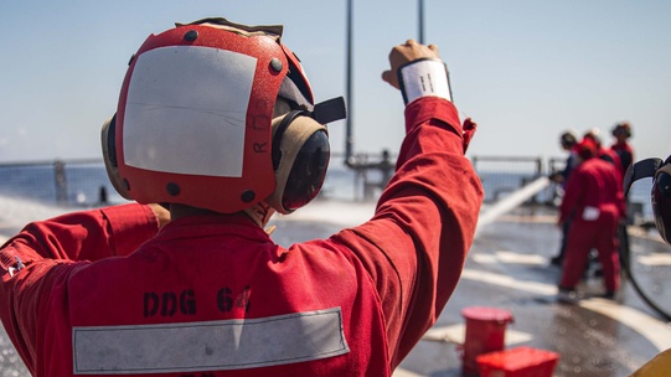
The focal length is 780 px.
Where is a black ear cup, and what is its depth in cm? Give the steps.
Location: (298, 160)
Opposite edges: (292, 212), (304, 110)
Size in pixels = sqrt((304 - 292)^2 + (212 - 110)^2) = 103 px
Actual size ≈ 10.9 cm
Depth = focal length * actual size / size in pixels = 780 * 10.9 / 103 = 82.5 cm
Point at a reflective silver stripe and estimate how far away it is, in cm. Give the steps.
Location: (207, 344)
Opposite edges: (73, 354), (344, 336)
Size in pixels = sqrt((344 - 73)^2 + (354 - 336)^2) = 272 px
Actual size ≈ 25.7 cm
Depth = focal length * actual size / size in pixels = 780 * 25.7 / 272 = 73.7 cm
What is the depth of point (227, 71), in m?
0.786
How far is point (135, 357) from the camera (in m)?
0.737
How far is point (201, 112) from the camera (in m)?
0.776
